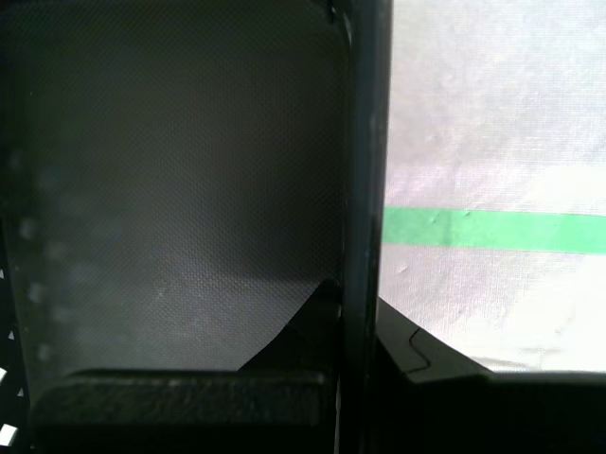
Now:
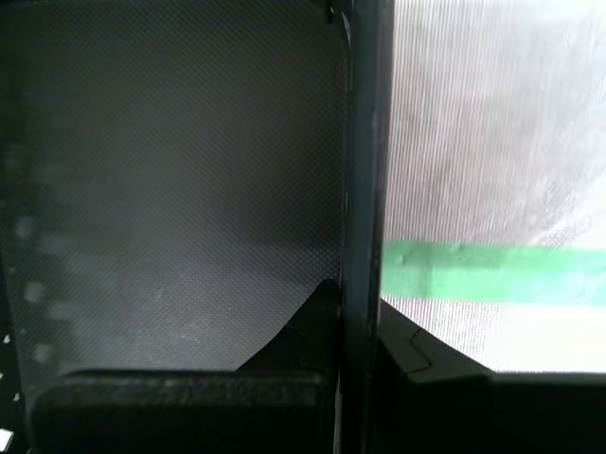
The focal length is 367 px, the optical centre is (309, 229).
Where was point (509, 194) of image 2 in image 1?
[496, 179]
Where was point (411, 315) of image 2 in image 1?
[438, 258]
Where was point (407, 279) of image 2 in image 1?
[435, 234]
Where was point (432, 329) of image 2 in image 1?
[452, 267]
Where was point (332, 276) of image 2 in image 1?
moved
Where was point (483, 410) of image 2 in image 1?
on the gripper
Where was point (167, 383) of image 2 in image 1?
on the gripper
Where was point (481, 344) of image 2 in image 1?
[484, 276]
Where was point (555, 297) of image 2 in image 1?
[527, 243]
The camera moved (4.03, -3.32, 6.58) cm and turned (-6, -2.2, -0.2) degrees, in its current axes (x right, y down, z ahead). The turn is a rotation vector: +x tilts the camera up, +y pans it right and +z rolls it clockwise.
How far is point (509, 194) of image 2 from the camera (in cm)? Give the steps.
Same point in image 1: (496, 179)
Lens distortion: small
Corrected for the turn = (496, 179) rotated by (6, 2.2, 0.2) degrees = (518, 138)
Parallax in y = 138 − 194 = -56 px
Pixels from centre = 138 − 229 = -91 px
Depth = (focal length × move down − pixels from centre × move ahead) / parallax = (367 × (-3.32) − (-91) × 6.58) / (-56) = (-1218.44 − (-598.78)) / (-56) = -619.66 / (-56) = 11.1 cm
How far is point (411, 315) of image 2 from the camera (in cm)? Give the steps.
Same point in image 1: (438, 258)
Lens distortion: small
Corrected for the turn = (438, 258) rotated by (6, 2.2, 0.2) degrees = (454, 220)
Parallax in y = 220 − 315 = -95 px
Pixels from centre = 220 − 229 = -9 px
Depth = (focal length × move down − pixels from centre × move ahead) / parallax = (367 × (-3.32) − (-9) × 6.58) / (-95) = (-1218.44 − (-59.22)) / (-95) = -1159.22 / (-95) = 12.2 cm
